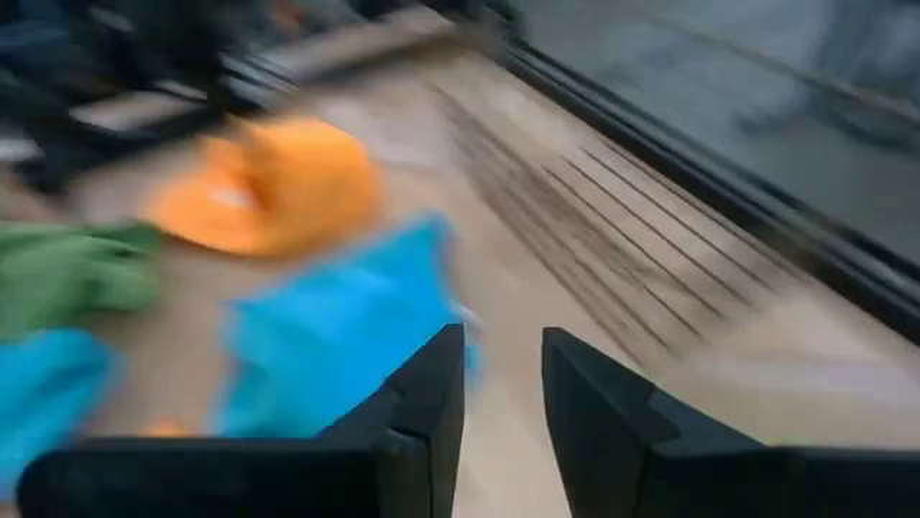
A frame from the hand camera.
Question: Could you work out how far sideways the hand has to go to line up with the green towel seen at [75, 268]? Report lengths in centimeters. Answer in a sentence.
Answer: The lateral move that lines the hand up with the green towel seen at [75, 268] is 31.4 centimeters to the left.

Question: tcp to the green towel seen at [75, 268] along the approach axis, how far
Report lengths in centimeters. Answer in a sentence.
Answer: The gripper's remaining advance to be level with the green towel seen at [75, 268] is 23.9 centimeters.

